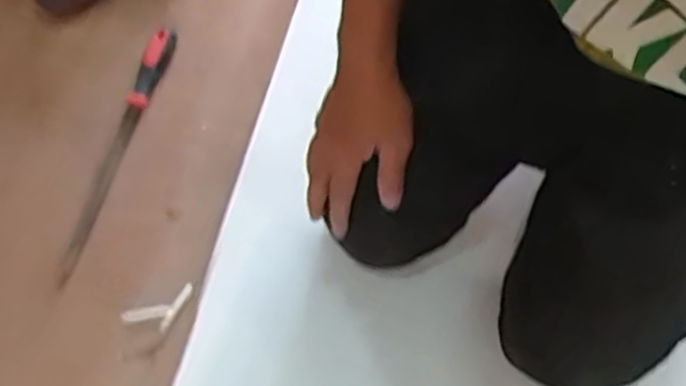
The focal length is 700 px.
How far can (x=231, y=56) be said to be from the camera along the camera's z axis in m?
0.832

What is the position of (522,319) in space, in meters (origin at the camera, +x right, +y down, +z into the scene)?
(0.158, 0.110, 0.615)

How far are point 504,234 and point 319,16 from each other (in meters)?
0.352

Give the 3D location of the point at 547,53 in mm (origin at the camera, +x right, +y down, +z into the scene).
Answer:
(171, -117, 570)

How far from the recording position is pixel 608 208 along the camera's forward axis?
1.800 ft

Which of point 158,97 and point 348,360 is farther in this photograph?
point 158,97

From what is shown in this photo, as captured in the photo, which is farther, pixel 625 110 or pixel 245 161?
pixel 245 161

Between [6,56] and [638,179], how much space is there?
0.731m

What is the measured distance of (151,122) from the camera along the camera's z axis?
2.616ft

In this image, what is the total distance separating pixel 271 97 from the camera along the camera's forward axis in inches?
31.16

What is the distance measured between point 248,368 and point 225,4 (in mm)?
430

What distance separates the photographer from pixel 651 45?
38.6 cm

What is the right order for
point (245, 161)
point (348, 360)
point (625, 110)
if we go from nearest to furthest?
point (625, 110), point (348, 360), point (245, 161)

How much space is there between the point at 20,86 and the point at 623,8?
0.735 meters

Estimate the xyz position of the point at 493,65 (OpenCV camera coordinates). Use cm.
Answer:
(12.7, -10.7, 57.7)

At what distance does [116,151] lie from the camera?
2.577 ft

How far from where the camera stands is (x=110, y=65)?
823 mm

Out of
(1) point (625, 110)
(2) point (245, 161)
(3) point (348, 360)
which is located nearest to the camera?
(1) point (625, 110)

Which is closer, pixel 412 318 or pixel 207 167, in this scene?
pixel 412 318

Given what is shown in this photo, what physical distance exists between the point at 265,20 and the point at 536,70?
403mm

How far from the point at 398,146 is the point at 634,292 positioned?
0.718 feet

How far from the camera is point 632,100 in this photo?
53.7cm

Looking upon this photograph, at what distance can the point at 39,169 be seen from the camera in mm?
781
